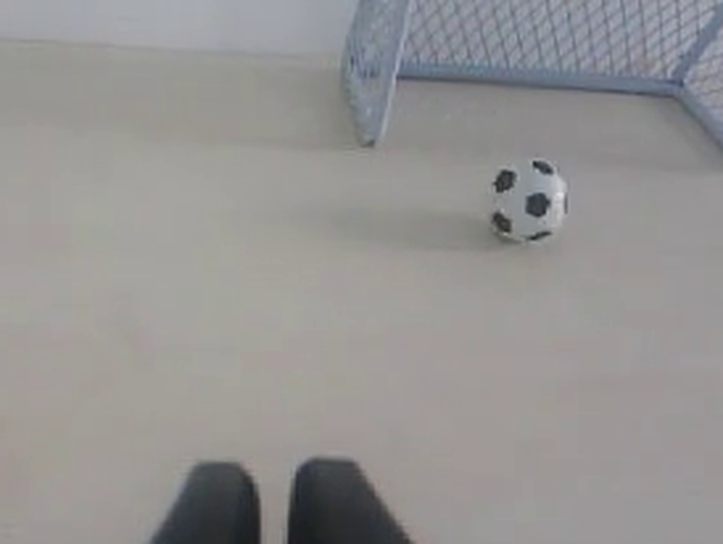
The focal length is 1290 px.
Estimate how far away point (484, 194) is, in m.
0.59
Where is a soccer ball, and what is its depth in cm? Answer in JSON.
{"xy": [531, 196], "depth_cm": 54.4}
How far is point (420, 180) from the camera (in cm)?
60.5
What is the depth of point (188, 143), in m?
0.61
